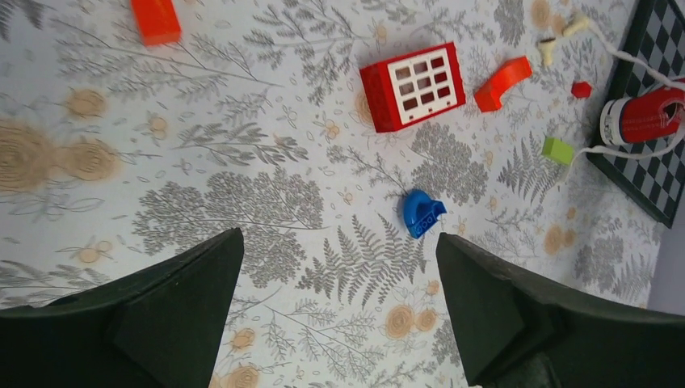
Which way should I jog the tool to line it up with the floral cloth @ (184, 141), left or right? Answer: The floral cloth @ (184, 141)? left.
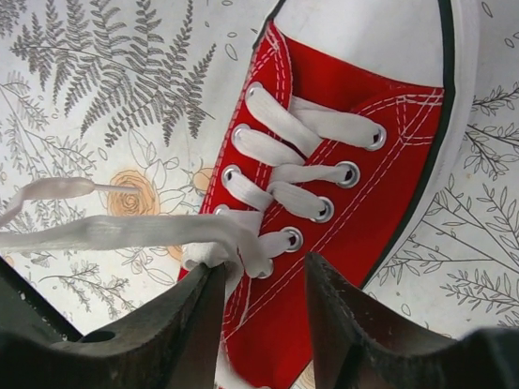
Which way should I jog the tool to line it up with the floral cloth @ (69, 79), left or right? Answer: The floral cloth @ (69, 79)? left.
